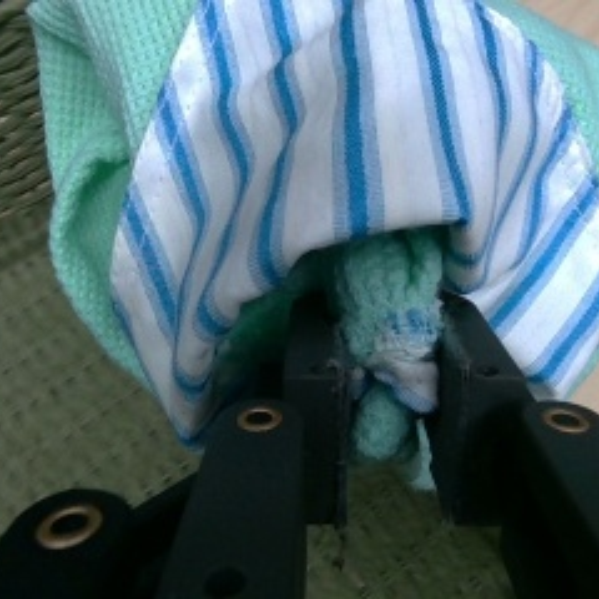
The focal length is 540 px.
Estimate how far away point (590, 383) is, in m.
0.291
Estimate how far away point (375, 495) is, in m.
0.266
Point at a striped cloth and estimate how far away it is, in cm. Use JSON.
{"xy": [360, 118], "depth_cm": 7.5}
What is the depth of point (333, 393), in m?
0.077
